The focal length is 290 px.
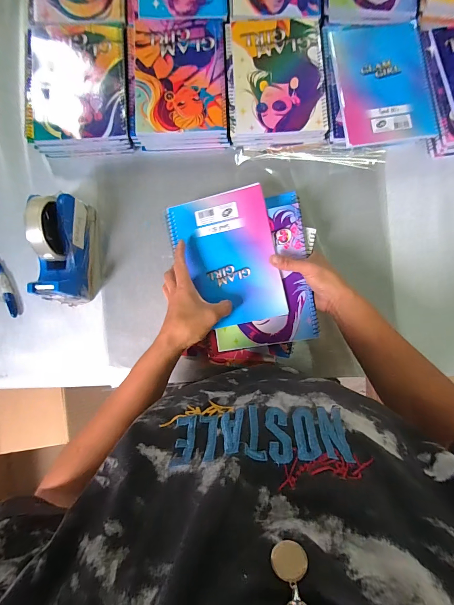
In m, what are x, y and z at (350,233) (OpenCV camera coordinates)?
(0.213, -0.119, 0.500)

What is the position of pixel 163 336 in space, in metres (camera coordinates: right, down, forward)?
(-0.080, 0.043, 0.364)

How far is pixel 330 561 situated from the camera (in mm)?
141

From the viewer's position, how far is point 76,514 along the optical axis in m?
0.197

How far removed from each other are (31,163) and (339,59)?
542 millimetres

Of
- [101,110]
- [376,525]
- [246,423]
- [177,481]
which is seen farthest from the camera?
[101,110]

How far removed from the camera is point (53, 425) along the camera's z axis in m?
0.588

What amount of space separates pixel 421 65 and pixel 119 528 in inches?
28.21

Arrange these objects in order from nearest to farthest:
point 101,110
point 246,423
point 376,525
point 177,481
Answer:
point 376,525
point 177,481
point 246,423
point 101,110

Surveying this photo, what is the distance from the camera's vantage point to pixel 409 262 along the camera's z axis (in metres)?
0.488

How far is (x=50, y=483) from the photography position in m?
0.304

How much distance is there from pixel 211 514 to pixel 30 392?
1.932ft

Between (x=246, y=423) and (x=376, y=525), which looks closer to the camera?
(x=376, y=525)

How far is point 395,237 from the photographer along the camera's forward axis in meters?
0.494

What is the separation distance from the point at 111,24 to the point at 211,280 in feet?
1.506

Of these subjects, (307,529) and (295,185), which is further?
(295,185)

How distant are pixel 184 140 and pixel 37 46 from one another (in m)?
0.276

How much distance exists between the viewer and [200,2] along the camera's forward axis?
484 mm

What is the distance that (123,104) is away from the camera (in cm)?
46.8

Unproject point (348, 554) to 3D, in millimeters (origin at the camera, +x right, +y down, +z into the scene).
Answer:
(62, 128, 148)

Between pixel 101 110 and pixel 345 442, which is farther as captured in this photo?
pixel 101 110

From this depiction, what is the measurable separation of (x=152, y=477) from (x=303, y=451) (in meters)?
0.104

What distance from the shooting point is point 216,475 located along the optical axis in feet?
0.597
